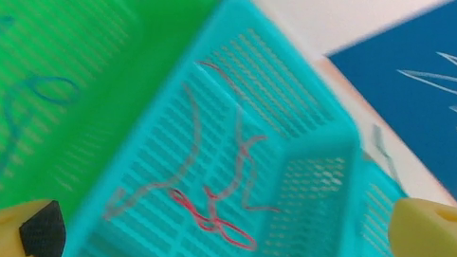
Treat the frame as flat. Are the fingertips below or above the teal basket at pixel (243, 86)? The fingertips appear below the teal basket at pixel (243, 86) in the frame.
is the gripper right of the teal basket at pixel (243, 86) no
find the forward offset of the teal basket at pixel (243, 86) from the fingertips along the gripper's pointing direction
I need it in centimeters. Along the tool axis, the teal basket at pixel (243, 86) sits beyond the tool tip by 35.7 centimeters.
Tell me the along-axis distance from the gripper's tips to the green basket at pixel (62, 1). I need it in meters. The approach-axis offset between the TCP and the green basket at pixel (62, 1) is 0.304 meters.
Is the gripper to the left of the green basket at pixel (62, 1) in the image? no
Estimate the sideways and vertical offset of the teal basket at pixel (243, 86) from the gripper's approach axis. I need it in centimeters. To center the teal basket at pixel (243, 86) on the tool axis, the gripper moves 2.6 centimeters to the right and 14.3 centimeters down.
